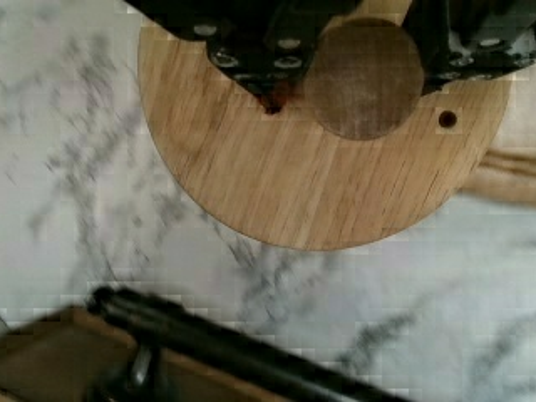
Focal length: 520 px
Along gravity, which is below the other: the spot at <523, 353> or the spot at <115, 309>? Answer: The spot at <523, 353> is lower.
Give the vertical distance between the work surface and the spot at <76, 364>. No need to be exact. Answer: Its height is 8 centimetres.
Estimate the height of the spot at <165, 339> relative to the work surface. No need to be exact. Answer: It's 9 centimetres up.
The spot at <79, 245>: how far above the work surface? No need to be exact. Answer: Its height is 0 centimetres.
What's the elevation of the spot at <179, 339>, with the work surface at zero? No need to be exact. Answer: It's 9 centimetres up.
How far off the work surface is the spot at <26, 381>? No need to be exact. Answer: Its height is 11 centimetres.
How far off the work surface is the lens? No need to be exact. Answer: The camera is at 33 centimetres.
